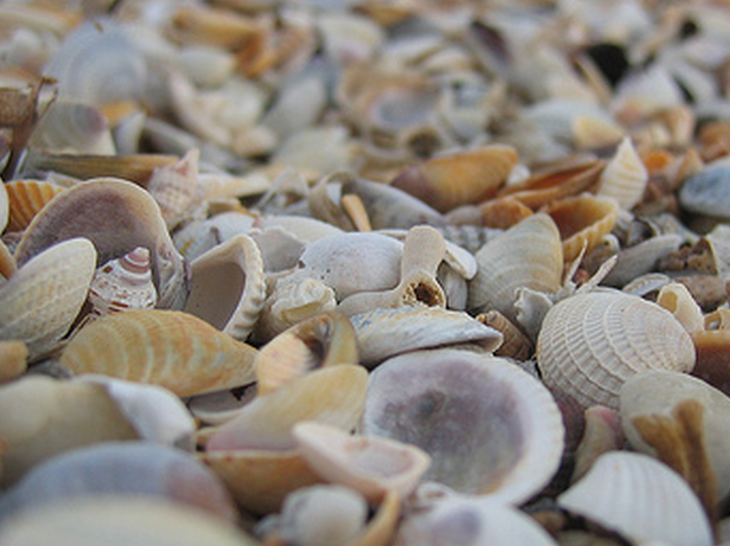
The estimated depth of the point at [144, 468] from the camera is 9.9 cm.
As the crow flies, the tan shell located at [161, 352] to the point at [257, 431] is 1.7 cm.
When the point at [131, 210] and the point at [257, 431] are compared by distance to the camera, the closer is the point at [257, 431].
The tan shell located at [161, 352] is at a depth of 12.4 cm.
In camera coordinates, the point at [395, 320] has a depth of 13.3 cm.
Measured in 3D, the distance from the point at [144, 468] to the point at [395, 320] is 4.3 cm.
